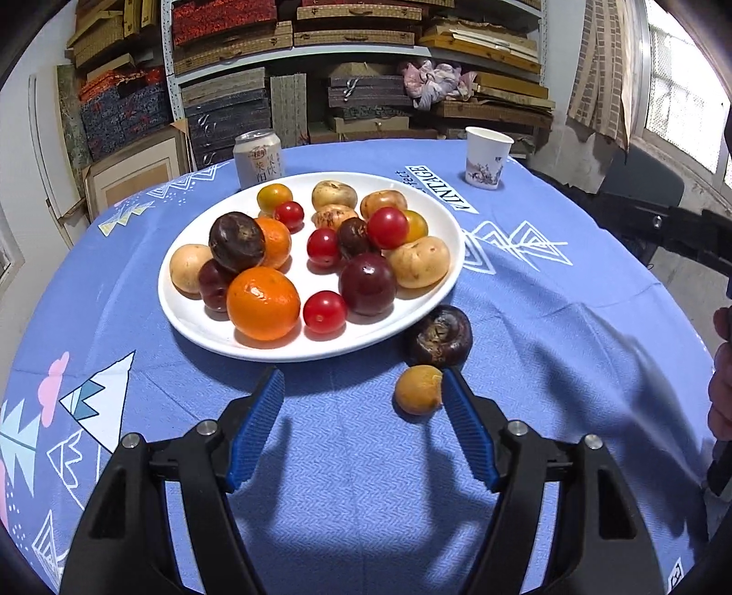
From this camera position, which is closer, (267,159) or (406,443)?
(406,443)

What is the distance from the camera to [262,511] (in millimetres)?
109

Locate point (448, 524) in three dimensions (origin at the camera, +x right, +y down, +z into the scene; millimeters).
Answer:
(43, 112, 104)

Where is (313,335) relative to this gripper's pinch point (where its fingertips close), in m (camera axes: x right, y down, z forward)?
(-0.031, -0.013, 0.047)

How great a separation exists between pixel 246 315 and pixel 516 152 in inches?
64.54

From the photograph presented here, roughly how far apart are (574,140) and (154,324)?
1837 millimetres

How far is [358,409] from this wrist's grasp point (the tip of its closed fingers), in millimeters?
35

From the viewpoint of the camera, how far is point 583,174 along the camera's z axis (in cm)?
105.4

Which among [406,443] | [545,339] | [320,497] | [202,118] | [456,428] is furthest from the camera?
[202,118]

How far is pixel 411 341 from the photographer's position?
167 millimetres

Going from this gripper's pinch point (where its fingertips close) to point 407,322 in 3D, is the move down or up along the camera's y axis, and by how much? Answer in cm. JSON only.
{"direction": "up", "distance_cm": 2.4}

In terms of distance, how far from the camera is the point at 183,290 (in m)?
0.189

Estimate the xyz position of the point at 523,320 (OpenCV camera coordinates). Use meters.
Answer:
(0.126, 0.014, 0.192)

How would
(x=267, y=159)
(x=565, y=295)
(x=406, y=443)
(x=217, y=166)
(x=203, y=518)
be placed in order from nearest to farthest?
(x=203, y=518) → (x=406, y=443) → (x=565, y=295) → (x=267, y=159) → (x=217, y=166)

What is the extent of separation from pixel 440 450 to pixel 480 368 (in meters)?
0.062

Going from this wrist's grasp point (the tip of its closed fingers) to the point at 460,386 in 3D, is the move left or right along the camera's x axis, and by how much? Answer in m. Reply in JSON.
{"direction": "right", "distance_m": 0.037}

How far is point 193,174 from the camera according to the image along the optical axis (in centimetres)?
43.5

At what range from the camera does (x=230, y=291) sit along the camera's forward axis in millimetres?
153

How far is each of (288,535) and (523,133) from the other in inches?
70.37

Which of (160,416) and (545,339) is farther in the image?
(545,339)

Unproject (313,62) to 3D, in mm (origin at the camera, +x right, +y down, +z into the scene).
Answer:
(-224, -1098, 926)

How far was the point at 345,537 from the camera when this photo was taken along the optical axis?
102 mm

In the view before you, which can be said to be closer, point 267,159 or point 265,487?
point 265,487

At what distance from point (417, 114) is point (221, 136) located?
935 mm

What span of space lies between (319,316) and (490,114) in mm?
1432

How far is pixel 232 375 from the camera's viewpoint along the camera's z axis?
0.166 metres

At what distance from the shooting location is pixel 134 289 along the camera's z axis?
0.746ft
